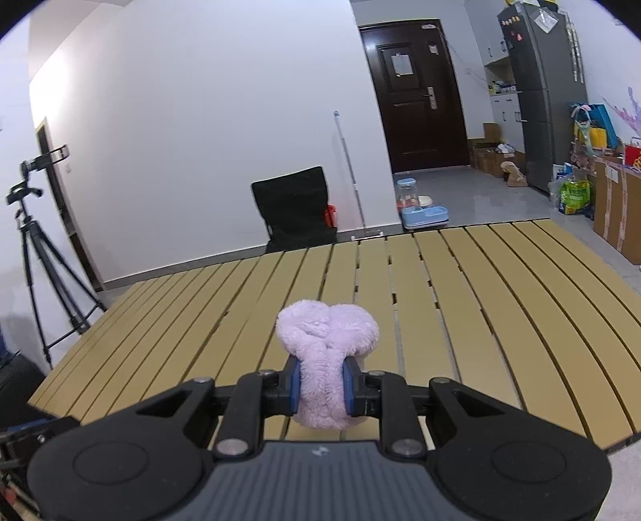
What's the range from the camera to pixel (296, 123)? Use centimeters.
Pixel (296, 123) has a depth from the camera of 158.3 cm.

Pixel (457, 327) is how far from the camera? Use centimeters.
The distance from the camera to pixel (457, 327) is 34.8 cm.

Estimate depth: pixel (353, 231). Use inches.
The depth of pixel (353, 231) is 74.7 in.

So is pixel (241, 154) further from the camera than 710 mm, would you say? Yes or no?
yes

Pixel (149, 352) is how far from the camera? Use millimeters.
Looking through the camera, pixel (149, 352) is about 467 mm away.

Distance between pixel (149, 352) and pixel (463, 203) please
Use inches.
The vector from pixel (149, 352) to pixel (463, 203) has a length of 100.2 in.

